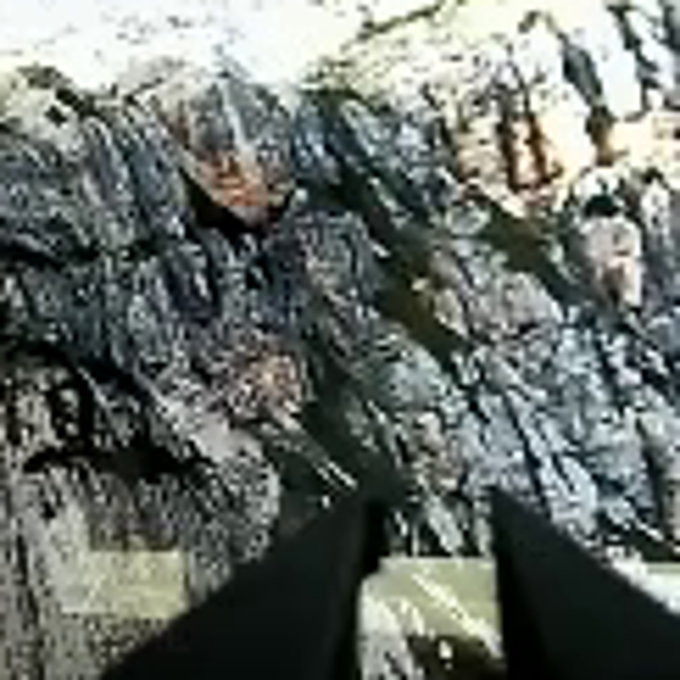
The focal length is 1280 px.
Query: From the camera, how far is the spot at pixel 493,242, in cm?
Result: approx. 36.9 cm
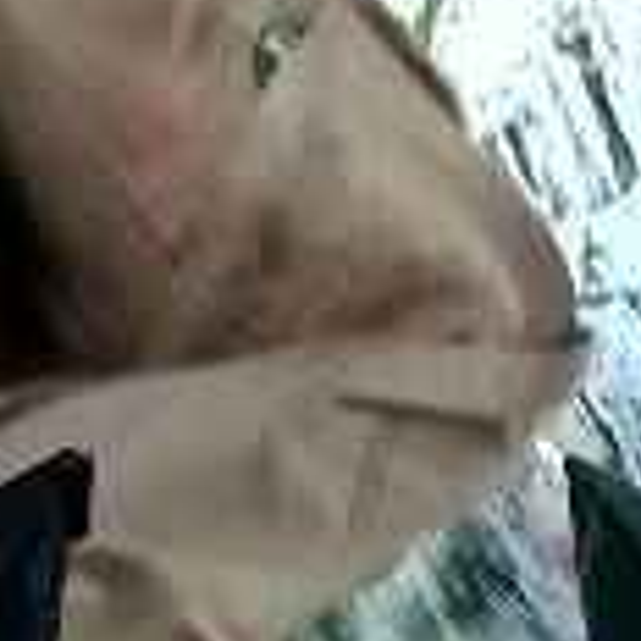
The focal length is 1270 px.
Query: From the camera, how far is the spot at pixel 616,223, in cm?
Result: approx. 26.0 cm
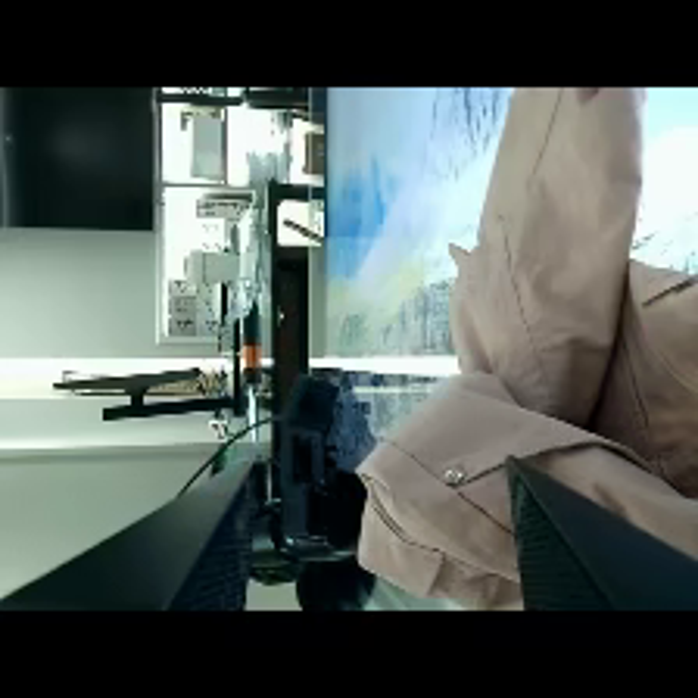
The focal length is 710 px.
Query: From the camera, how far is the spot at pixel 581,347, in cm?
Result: approx. 34.8 cm
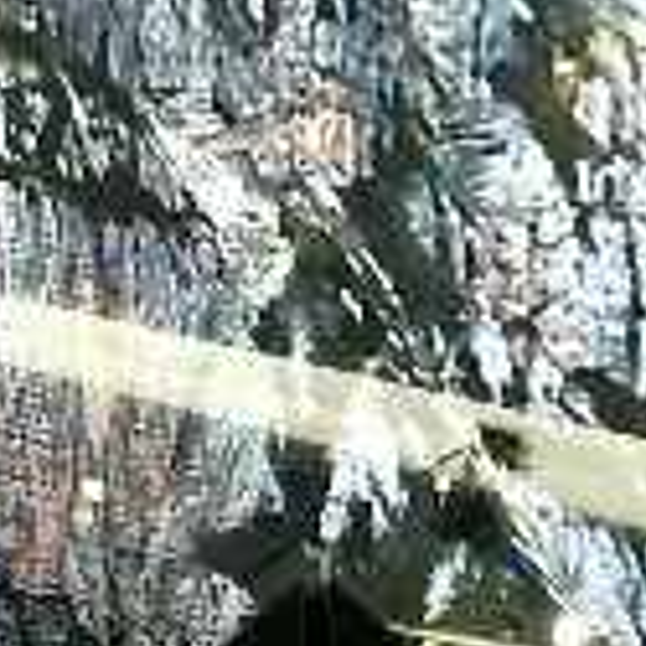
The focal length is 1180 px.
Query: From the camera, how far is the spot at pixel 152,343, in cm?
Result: approx. 37.1 cm
